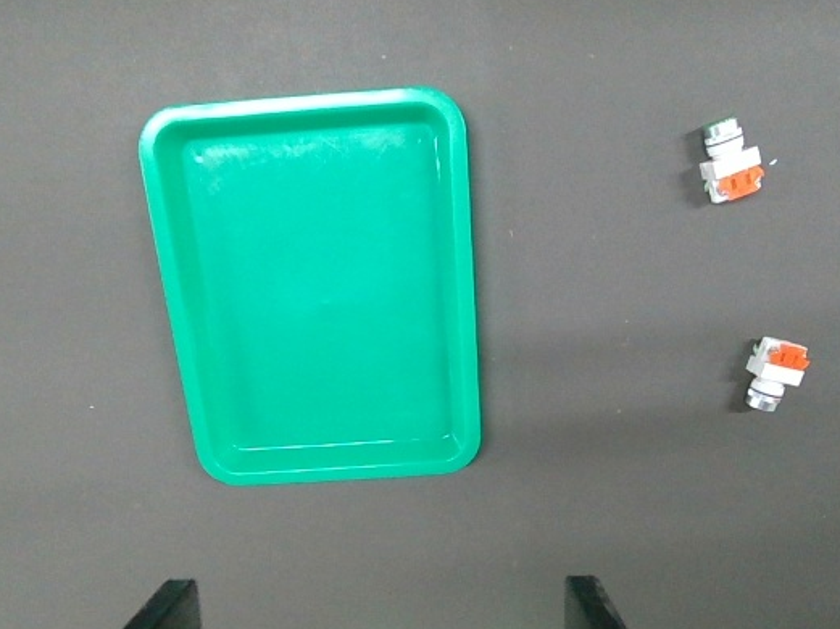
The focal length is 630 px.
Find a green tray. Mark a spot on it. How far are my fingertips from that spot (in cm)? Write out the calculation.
Where the fingertips would meet: at (384, 618), depth ≈ 16.4 cm
Green tray: at (310, 215), depth ≈ 53.9 cm
Ahead = object depth − fingertip depth = 53.9 − 16.4 = 37.5 cm
Right of the fingertips ≈ -8.8 cm
Down from the fingertips ≈ -20.7 cm
Distance = √(ahead² + right² + down²) = √(37.5² + (-8.8)² + (-20.7)²) = 43.7 cm
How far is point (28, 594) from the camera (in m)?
0.662
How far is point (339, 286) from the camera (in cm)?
55.7
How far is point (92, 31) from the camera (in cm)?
49.8
